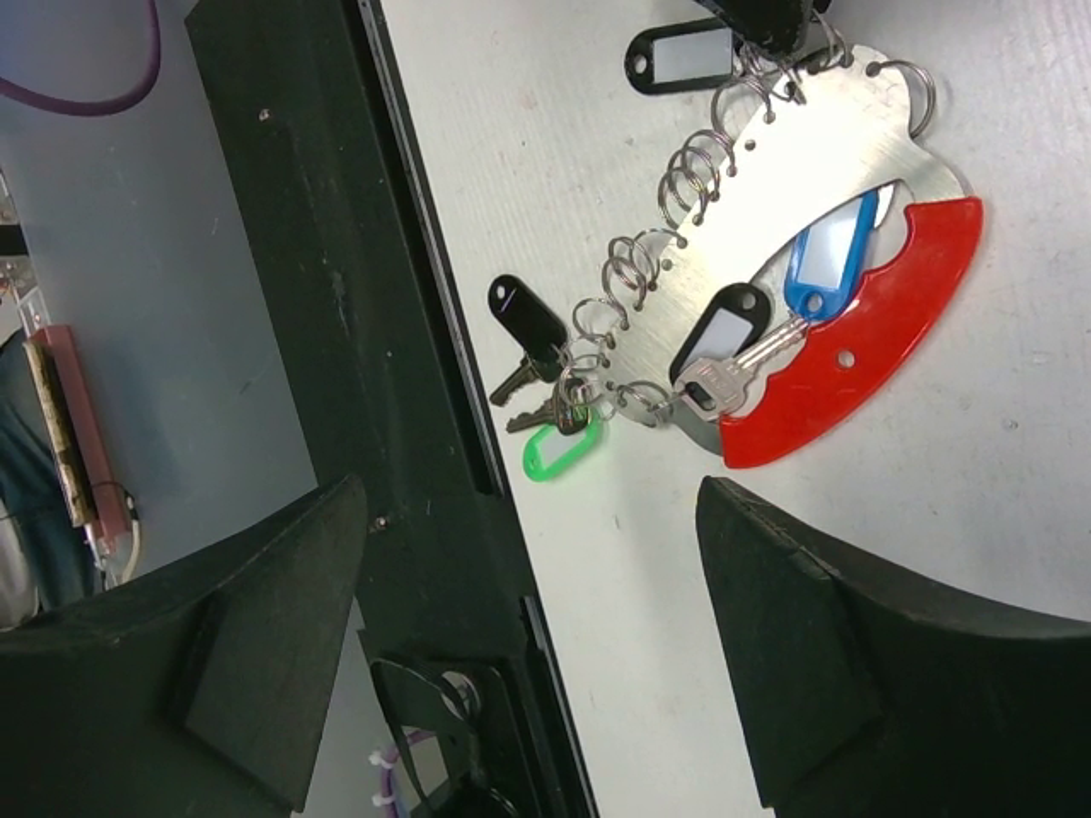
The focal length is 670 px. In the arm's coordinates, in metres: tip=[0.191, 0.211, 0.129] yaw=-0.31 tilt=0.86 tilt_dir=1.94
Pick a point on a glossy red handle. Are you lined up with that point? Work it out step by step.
Glossy red handle: pixel (904, 297)
Where the gripper would land if lowered vertically: (734, 393)
Gap right in the image ≈ 0.054 m
Gap up in the image ≈ 0.038 m
Image right, in the arm's axes = (cos(yaw), sin(yaw)) = (cos(-0.31), sin(-0.31)) = (0.952, -0.305)
Image up, in the arm's axes = (-sin(yaw), cos(yaw)) = (0.305, 0.952)
Move = gap right * image right + gap up * image up = 0.054 * (0.952, -0.305) + 0.038 * (0.305, 0.952) = (0.063, 0.020) m
New position = tip + move = (0.191, 0.211) + (0.063, 0.020) = (0.254, 0.231) m
Length of the move = sqrt(0.063^2 + 0.020^2) = 0.066 m
Lined up (within 0.02 m)? 0.066 >= 0.02, so no
